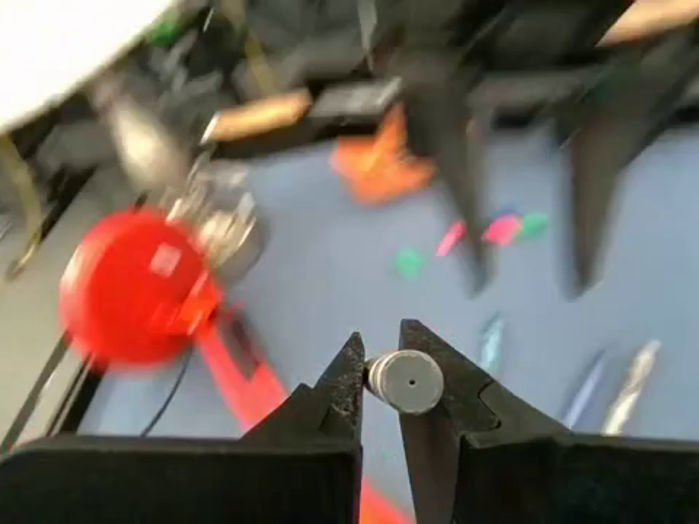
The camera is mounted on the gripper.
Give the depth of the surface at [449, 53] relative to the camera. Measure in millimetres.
179
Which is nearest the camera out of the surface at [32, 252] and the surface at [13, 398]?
surface at [13, 398]
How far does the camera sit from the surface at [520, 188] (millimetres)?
487
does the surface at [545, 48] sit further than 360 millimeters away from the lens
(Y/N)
N
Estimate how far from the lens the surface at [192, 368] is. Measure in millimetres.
446
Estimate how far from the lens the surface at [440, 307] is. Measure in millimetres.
414
